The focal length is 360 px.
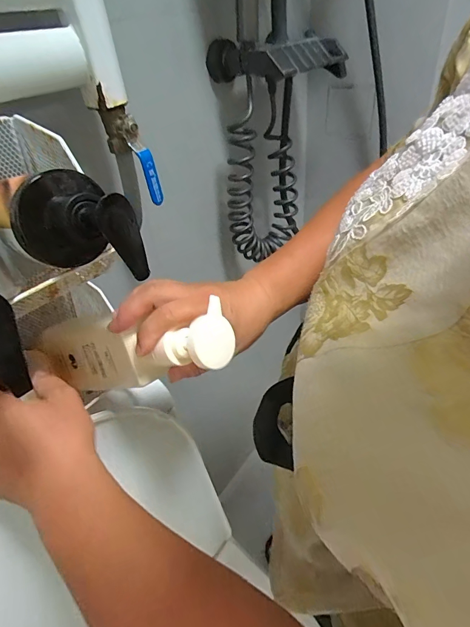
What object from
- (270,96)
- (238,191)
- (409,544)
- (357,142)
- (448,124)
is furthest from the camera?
(357,142)

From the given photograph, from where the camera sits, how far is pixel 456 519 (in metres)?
0.121

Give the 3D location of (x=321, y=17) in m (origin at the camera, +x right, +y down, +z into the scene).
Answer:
(0.172, -0.588, 0.668)

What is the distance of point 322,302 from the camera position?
23.5cm

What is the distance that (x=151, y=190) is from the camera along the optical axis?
16.52 inches

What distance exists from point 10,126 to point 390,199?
330 millimetres

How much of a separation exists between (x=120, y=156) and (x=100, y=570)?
375 millimetres

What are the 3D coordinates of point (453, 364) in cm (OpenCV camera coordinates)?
(9.0, 2.0, 15.5)

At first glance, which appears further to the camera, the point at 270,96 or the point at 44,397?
the point at 270,96

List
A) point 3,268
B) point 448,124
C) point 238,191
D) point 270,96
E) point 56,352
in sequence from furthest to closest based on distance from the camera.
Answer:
point 238,191
point 270,96
point 56,352
point 3,268
point 448,124

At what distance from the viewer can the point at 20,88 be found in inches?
12.12

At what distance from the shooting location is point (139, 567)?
0.214 meters

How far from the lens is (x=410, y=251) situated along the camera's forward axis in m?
0.195

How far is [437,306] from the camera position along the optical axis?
0.170 metres

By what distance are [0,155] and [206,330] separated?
25.6cm

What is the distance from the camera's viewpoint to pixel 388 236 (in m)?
0.201

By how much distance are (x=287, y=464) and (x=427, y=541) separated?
167 millimetres

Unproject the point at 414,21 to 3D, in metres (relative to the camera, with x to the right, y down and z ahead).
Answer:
(0.315, -0.514, 0.595)

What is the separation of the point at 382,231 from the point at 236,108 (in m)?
0.509

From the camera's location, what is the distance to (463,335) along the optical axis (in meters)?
0.156

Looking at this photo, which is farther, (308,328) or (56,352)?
(56,352)

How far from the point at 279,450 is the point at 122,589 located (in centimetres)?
13.2

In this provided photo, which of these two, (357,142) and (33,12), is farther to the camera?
(357,142)
